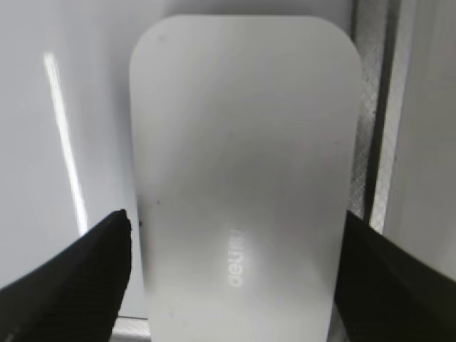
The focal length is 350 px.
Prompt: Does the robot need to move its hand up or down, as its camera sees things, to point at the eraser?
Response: up

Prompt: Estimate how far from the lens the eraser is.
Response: 10 cm

